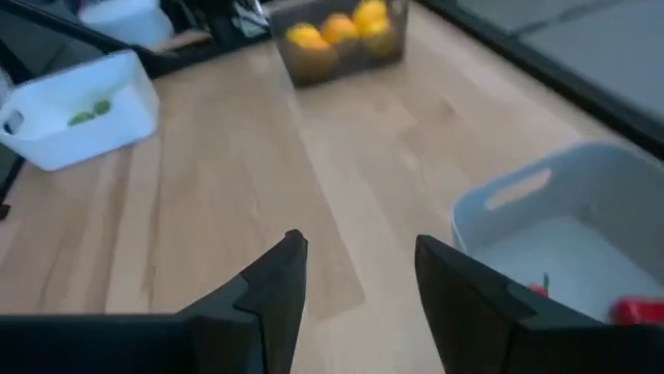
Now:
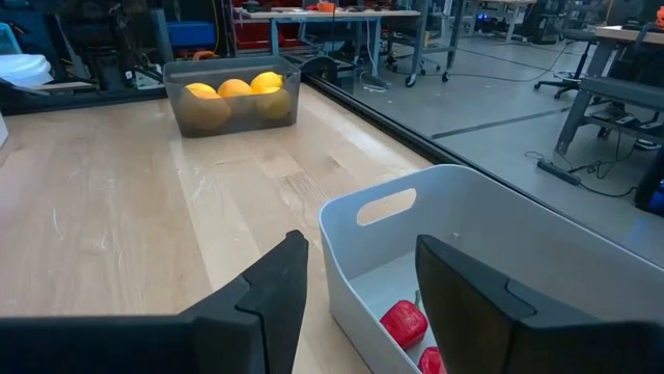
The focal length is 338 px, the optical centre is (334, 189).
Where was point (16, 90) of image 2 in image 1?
[155, 57]
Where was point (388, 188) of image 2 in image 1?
[521, 175]
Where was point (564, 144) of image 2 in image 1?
out of view
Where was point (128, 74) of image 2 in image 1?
[235, 22]
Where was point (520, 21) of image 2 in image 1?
out of view
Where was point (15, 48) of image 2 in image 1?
out of view
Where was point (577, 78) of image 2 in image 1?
out of view
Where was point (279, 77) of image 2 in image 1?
[382, 4]
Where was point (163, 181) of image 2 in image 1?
[288, 143]
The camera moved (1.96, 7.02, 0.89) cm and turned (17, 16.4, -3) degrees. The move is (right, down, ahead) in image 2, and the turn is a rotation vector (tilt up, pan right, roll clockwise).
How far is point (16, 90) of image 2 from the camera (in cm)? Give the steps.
Match in image 1: (155, 57)
Lens distortion: small
With the camera's turn undone = (155, 57) rotated by (-17, -16.4, 3) degrees = (34, 135)
Disparity in y = 135 - 90 = 45 px
Pixels from centre = 135 - 189 = -54 px
Depth = (focal length · move down - pixels from centre · move ahead) / disparity = (338 · 7.02 - (-54) · 0.89) / 45 = (2372.76 - (-48.06)) / 45 = 2420.82 / 45 = 53.8 cm
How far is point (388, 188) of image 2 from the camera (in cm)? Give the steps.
Match in image 1: (521, 175)
Lens distortion: small
With the camera's turn undone = (521, 175) rotated by (-17, -16.4, 3) degrees = (411, 281)
Disparity in y = 281 - 188 = 93 px
Pixels from centre = 281 - 189 = 92 px
Depth = (focal length · move down - pixels from centre · move ahead) / disparity = (338 · 7.02 - 92 · 0.89) / 93 = (2372.76 - 81.88) / 93 = 2290.88 / 93 = 24.6 cm
